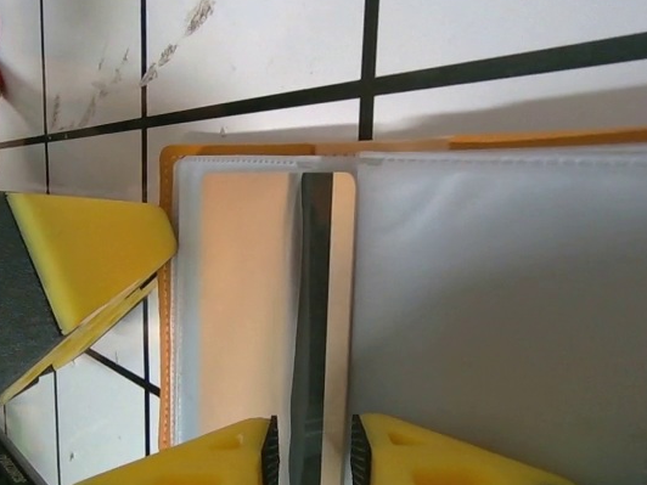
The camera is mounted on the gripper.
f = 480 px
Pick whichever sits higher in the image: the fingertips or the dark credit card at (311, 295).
the dark credit card at (311, 295)
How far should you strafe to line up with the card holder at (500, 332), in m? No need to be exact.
0.03 meters to the right
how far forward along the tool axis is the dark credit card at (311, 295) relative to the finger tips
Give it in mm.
24 millimeters
